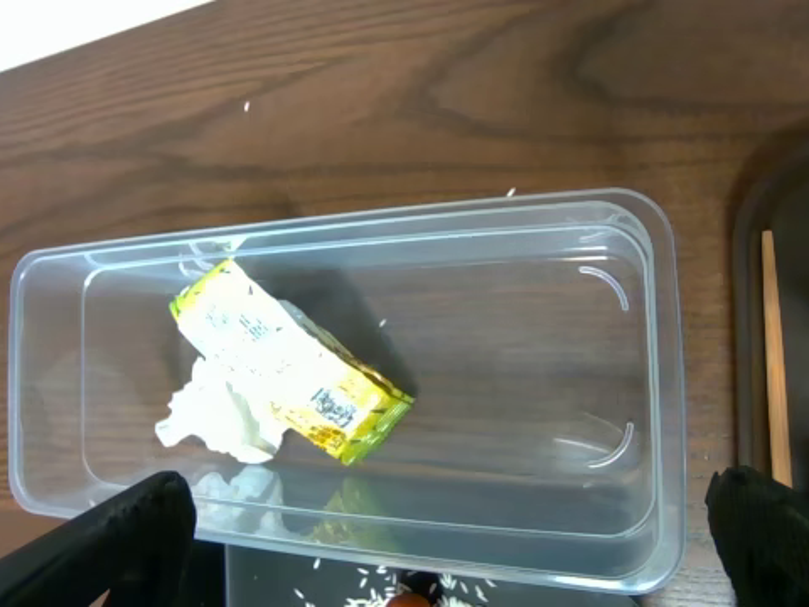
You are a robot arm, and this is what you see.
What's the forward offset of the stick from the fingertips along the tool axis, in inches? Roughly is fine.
6 inches
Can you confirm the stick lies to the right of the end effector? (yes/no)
Yes
